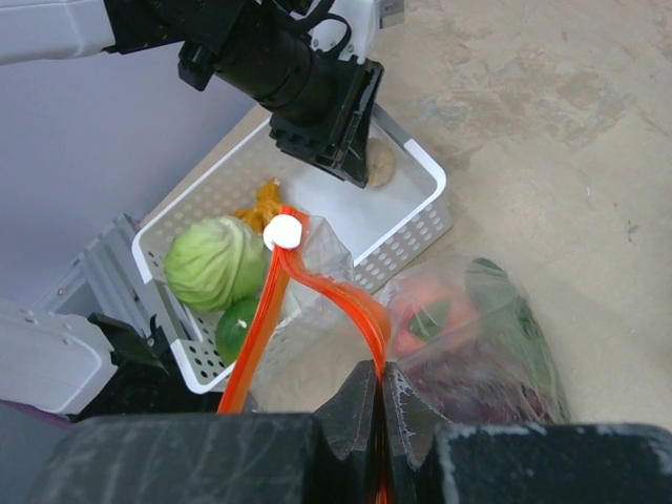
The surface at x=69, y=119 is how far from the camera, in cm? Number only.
56.0
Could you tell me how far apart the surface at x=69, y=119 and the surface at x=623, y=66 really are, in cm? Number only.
61.3
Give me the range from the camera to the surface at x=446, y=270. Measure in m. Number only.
0.428
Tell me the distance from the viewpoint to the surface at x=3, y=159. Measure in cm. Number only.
54.7
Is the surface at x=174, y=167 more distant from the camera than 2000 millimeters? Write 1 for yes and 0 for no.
0
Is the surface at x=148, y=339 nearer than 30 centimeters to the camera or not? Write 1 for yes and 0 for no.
0
